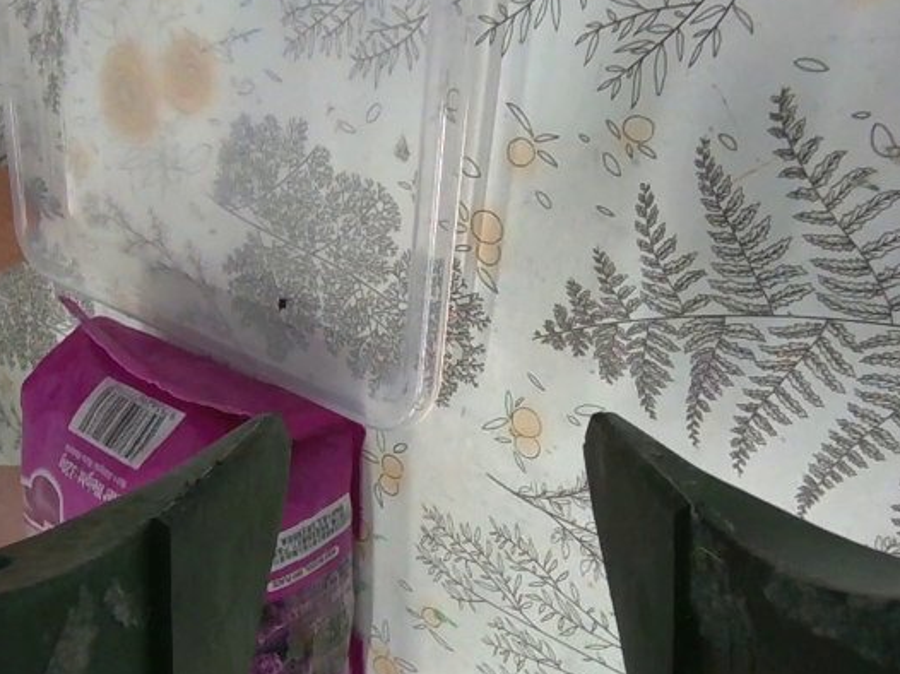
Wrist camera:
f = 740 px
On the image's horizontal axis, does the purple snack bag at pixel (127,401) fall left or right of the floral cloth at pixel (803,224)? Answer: Left.
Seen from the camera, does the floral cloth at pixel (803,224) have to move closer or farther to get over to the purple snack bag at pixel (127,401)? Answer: Farther.
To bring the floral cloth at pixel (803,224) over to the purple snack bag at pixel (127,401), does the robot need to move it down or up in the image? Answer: Down.
